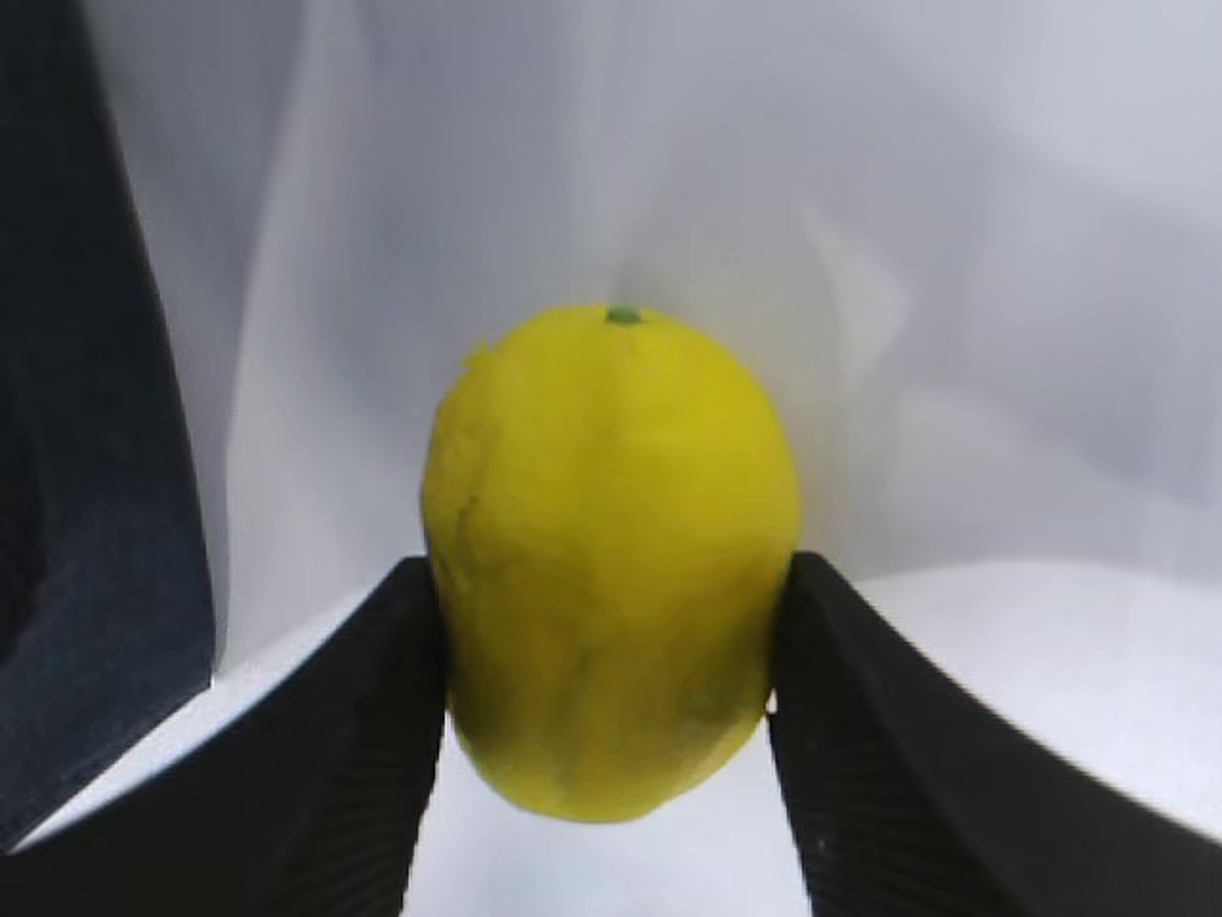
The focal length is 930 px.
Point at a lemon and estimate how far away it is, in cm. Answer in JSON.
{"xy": [613, 507], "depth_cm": 10.2}
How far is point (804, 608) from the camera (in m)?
0.103
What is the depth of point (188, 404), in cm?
20.4
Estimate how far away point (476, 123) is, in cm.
14.5
